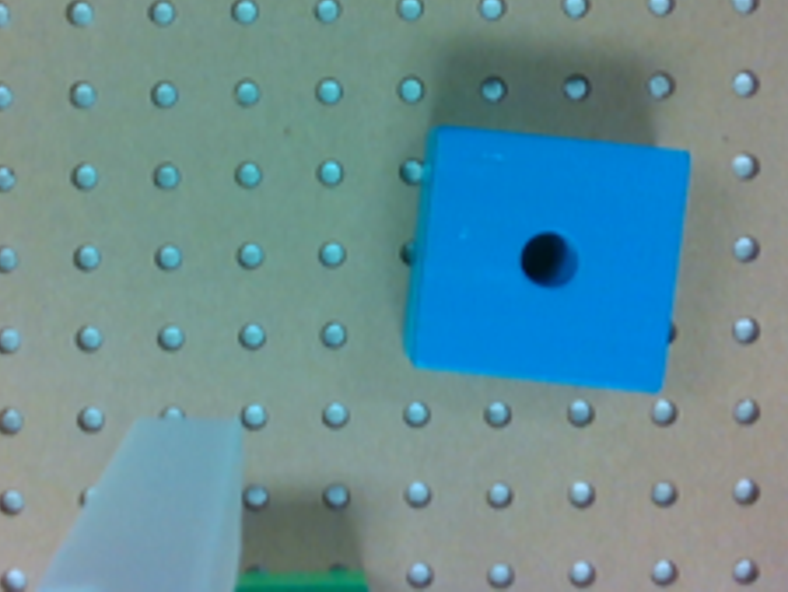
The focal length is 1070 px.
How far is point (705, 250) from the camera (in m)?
0.324
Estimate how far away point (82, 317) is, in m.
0.325
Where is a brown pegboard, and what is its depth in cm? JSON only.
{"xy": [527, 544], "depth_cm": 32.8}
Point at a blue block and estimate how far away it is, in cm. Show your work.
Position in the image: (548, 239)
Endpoints: (418, 244), (676, 273)
Apparent size = √((676 - 418)² + (273 - 244)²) = 260 px
Real size ≈ 7.0 cm
Depth = focal length · real size / apparent size = 1070 · 7.0 / 260 = 28.8 cm
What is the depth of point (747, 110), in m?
0.322
